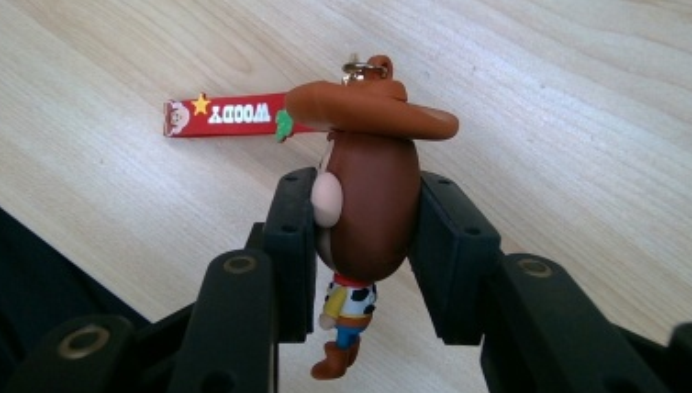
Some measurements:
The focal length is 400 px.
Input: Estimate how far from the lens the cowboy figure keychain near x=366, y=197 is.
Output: About 8.7 centimetres.
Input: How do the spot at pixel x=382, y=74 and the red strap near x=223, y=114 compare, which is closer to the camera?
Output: The spot at pixel x=382, y=74.
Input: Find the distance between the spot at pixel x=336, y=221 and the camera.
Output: About 8.7 centimetres.
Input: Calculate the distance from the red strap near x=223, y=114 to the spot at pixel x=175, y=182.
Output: About 4.5 centimetres.
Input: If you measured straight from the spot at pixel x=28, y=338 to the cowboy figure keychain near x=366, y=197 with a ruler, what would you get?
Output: About 29.2 centimetres.
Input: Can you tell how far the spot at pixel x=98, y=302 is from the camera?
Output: About 26.2 centimetres.
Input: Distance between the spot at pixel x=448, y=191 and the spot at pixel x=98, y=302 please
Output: About 26.3 centimetres.
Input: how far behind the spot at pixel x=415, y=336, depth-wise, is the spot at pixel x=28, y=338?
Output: About 6.1 centimetres.
